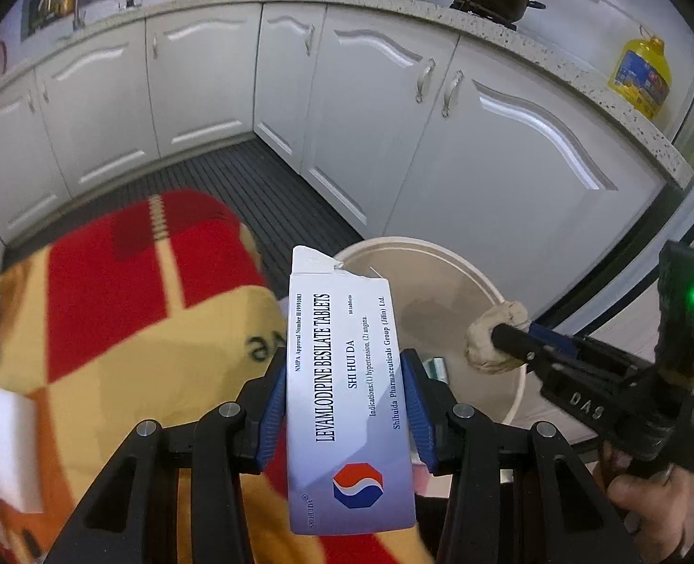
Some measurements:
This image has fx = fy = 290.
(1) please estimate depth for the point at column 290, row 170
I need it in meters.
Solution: 1.12 m
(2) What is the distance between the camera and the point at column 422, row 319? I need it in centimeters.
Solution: 44 cm
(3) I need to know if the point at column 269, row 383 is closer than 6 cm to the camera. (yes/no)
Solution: No
